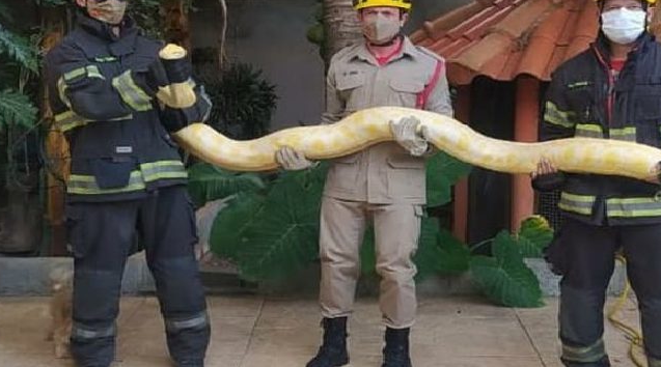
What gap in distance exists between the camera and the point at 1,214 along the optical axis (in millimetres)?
6840

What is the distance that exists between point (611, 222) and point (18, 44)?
3888mm

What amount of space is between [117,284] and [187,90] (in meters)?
1.01

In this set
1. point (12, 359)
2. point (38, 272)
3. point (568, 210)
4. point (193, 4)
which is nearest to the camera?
point (568, 210)

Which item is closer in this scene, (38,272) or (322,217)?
(322,217)

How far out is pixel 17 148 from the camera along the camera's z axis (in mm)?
6692

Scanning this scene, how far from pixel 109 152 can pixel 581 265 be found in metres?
2.20

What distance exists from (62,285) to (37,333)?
0.54 meters

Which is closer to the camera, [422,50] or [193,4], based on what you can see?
[422,50]

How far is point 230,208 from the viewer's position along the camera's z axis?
552 centimetres

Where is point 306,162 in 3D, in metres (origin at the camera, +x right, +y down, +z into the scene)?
(-0.11, -0.10, 4.04)

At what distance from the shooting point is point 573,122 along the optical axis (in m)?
3.85

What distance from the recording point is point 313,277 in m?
5.74

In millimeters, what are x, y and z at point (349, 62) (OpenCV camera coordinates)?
(92, -589, 4187)

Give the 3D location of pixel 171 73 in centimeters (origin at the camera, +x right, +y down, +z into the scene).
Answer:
(-70, -49, 382)

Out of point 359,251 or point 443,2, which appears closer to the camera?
point 359,251

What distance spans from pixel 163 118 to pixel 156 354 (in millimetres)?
1318

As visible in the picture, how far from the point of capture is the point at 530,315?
5.24 meters

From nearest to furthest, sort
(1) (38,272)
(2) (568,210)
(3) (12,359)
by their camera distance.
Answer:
(2) (568,210) < (3) (12,359) < (1) (38,272)

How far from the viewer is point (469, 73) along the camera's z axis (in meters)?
5.45

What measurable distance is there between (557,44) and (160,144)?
2845 millimetres

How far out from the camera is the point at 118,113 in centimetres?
383

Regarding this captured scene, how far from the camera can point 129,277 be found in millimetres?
5796
